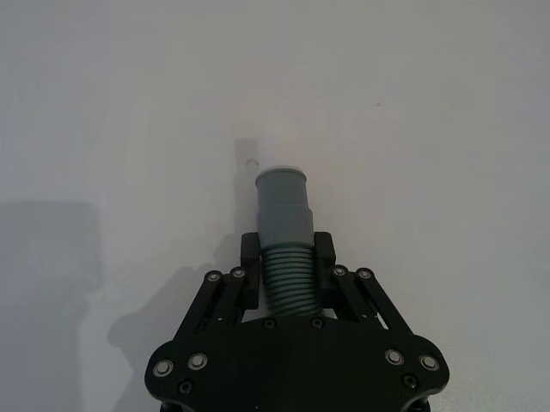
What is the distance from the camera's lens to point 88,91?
0.21 meters

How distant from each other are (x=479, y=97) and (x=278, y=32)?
146 millimetres

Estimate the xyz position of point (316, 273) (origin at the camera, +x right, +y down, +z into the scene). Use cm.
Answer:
(2.0, 3.0, 15.6)

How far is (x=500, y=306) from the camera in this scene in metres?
0.17

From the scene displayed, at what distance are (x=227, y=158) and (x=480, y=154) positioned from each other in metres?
0.16

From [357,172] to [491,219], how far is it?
0.08 m

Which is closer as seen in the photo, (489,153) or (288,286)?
(288,286)

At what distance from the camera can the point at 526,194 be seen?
20.2cm

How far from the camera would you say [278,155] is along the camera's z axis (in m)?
0.20

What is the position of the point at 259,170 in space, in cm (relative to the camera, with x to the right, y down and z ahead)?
(-0.9, -2.2, 19.9)

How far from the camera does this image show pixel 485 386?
0.16 m

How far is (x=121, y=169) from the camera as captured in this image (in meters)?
0.19

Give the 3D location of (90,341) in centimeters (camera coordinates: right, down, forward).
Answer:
(-8.4, 6.1, 15.3)

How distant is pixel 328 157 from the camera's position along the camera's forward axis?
0.649ft

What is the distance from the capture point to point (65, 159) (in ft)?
0.62

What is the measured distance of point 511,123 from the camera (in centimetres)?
22.4

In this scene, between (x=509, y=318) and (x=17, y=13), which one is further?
(x=17, y=13)

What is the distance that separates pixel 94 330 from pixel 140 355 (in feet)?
0.08

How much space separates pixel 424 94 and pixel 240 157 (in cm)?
13.0

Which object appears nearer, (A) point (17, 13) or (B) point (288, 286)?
(B) point (288, 286)

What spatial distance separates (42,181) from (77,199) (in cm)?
2.4
